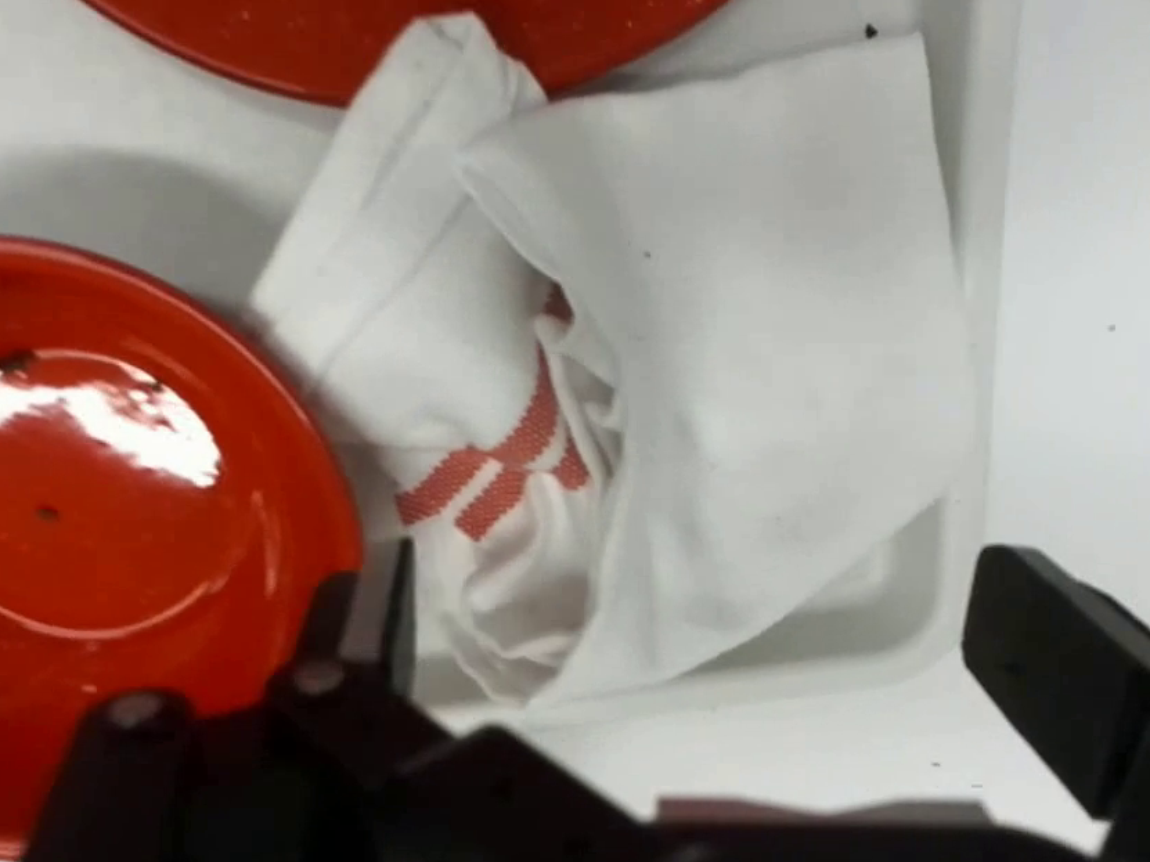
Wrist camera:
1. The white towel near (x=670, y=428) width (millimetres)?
181 mm
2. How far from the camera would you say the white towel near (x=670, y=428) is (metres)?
0.267 m
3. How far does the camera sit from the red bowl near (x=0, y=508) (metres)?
0.295 m
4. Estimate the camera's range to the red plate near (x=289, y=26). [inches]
9.7 in
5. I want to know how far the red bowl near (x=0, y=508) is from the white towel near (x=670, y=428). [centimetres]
19.3 cm
